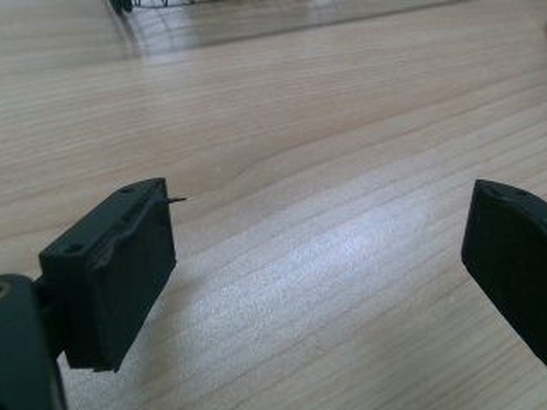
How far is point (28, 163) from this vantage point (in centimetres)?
13.4

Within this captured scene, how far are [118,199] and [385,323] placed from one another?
0.086m

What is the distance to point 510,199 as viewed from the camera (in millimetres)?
82

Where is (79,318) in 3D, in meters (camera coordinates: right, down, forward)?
(-0.034, 0.020, 0.067)

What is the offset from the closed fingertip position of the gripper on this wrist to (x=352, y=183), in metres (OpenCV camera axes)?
(0.020, -0.004, 0.037)

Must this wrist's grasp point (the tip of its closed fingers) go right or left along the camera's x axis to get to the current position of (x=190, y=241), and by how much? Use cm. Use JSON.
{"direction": "left", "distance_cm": 3.9}

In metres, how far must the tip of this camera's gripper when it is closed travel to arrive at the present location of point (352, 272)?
0.036

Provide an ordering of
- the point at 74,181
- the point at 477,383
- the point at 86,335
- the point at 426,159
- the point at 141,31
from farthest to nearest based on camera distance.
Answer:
the point at 141,31, the point at 426,159, the point at 74,181, the point at 477,383, the point at 86,335

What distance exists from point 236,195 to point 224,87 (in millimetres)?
56

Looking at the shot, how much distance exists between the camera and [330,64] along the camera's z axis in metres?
0.181

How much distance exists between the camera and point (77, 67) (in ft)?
0.528

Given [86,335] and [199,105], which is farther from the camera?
[199,105]

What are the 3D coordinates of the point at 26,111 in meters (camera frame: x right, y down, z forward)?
(-0.093, -0.035, 0.146)

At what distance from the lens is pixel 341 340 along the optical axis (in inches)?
4.40

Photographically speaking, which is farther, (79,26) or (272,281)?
(79,26)

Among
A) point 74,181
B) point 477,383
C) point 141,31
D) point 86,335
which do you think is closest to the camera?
point 86,335

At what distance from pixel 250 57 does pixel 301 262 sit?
106mm

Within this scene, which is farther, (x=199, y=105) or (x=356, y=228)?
(x=199, y=105)

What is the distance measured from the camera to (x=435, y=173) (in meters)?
0.151

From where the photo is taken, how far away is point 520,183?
0.153 metres

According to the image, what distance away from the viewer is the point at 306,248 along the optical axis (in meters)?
0.127

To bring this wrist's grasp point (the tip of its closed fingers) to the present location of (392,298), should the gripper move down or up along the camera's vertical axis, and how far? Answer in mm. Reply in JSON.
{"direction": "down", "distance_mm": 35}

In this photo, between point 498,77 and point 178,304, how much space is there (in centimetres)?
19.5

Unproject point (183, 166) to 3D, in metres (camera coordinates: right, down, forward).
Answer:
(-0.033, -0.014, 0.140)

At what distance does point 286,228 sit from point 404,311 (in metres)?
0.048

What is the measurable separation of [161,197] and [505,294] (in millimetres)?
84

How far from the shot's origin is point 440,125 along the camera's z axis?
0.547 ft
